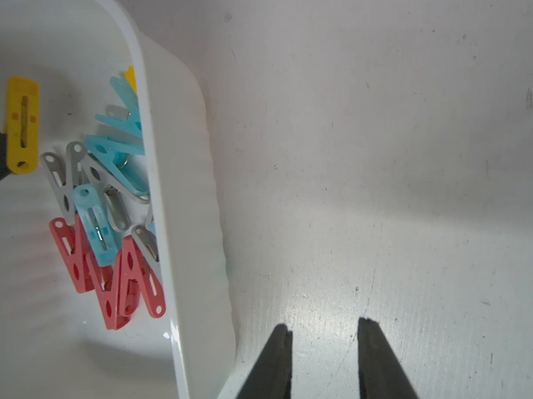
> Panning which way, left or right, would be sensible if you want the light blue clothespin located at column 87, row 199 centred in the shot?
left
> If this photo were printed and then turned round through a half circle, which side would the light blue clothespin located at column 87, row 199 be on, right or left?
right
> Suppose a robot must pull the white storage box located at column 27, row 349, not push it, so it lines up with the image centre. Which side of the white storage box located at column 27, row 349 should the gripper hold, left or right?
right
